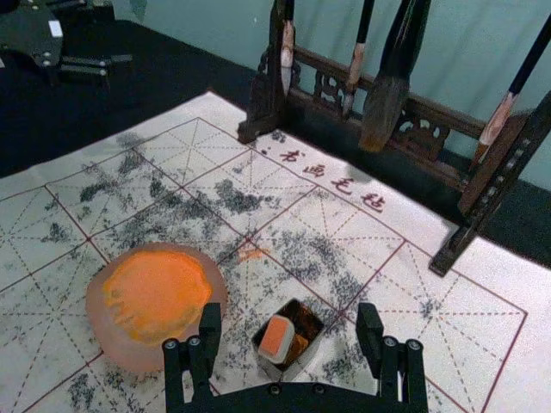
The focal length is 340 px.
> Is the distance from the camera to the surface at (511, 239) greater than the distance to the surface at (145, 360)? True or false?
True
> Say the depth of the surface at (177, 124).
Approximately 432 millimetres
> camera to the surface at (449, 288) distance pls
Approximately 268 millimetres
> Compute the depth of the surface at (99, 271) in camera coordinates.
Approximately 274 millimetres
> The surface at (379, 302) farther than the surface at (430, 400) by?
Approximately 46 millimetres
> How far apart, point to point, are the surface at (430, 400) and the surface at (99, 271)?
Approximately 257 millimetres
